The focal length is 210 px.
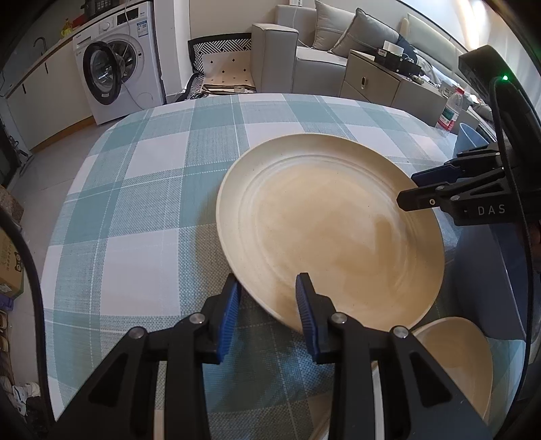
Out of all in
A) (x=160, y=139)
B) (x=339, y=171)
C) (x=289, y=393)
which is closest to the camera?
(x=289, y=393)

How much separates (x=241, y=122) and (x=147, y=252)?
7.90 inches

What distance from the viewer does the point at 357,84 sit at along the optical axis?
738mm

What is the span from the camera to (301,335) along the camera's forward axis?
12.4 cm

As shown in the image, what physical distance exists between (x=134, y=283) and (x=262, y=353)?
11.0cm

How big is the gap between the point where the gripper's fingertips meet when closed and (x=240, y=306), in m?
0.028

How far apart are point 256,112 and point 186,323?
0.286 meters

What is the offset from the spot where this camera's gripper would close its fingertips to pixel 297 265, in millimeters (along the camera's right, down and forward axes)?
(21, -5, 18)

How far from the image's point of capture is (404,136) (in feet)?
0.930

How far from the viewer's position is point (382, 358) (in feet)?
0.198

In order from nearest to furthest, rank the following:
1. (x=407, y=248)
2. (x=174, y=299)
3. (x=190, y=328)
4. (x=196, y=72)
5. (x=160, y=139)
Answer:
1. (x=190, y=328)
2. (x=174, y=299)
3. (x=407, y=248)
4. (x=160, y=139)
5. (x=196, y=72)

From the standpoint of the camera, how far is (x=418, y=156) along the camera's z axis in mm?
256

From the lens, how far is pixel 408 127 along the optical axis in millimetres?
311

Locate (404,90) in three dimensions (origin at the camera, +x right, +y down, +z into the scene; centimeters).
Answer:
(48.5, -48.1, 50.4)

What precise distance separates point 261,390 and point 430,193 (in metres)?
0.191

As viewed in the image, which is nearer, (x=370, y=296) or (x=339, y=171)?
(x=370, y=296)

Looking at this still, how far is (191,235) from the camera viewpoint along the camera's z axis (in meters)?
0.160

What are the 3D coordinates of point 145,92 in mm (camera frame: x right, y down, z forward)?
(-832, -896, 1007)

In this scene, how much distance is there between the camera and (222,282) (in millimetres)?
142

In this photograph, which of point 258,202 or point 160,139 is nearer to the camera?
point 258,202

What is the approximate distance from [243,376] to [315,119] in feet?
1.027

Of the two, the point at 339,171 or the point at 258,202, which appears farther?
the point at 339,171

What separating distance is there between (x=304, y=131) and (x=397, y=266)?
197 mm

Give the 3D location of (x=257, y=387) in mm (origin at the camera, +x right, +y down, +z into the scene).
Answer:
(-7, 104, 104)

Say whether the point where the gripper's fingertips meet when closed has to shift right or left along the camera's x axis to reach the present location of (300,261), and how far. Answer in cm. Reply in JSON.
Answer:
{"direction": "right", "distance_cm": 2.4}

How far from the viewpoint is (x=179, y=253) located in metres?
0.151

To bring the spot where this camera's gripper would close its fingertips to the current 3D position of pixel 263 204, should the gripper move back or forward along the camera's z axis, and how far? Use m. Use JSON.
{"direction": "forward", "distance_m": 0.041}
